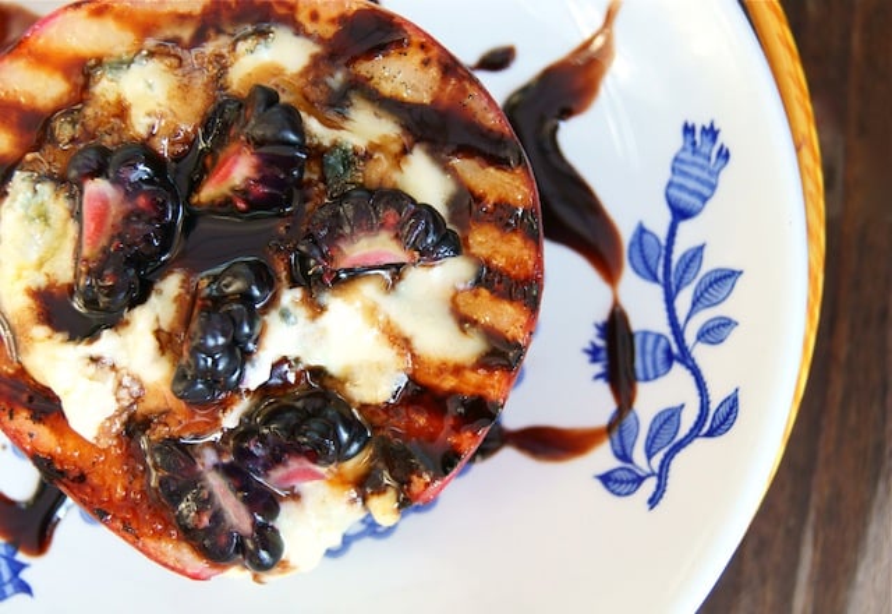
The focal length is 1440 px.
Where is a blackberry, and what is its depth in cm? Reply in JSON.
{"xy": [121, 223], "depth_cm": 20.2}
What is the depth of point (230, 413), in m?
0.208
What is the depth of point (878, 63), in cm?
25.1
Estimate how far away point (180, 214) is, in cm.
20.8
